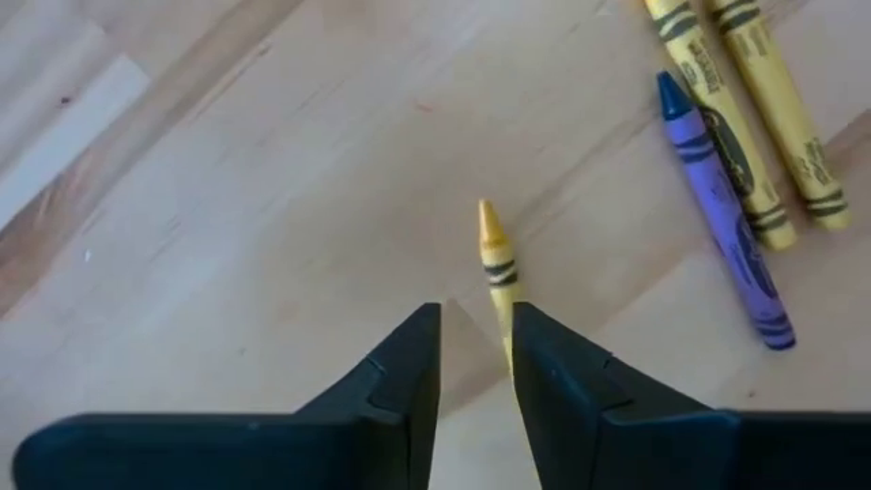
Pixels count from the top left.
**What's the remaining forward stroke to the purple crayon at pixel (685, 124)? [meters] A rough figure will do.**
Approximately 0.02 m.

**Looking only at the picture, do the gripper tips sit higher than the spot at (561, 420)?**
Yes.

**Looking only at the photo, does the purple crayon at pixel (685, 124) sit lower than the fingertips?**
No.

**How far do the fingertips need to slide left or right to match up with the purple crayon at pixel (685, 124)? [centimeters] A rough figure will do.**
Right 5 cm.

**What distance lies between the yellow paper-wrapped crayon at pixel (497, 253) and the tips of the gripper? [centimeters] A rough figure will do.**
Approximately 2 cm.

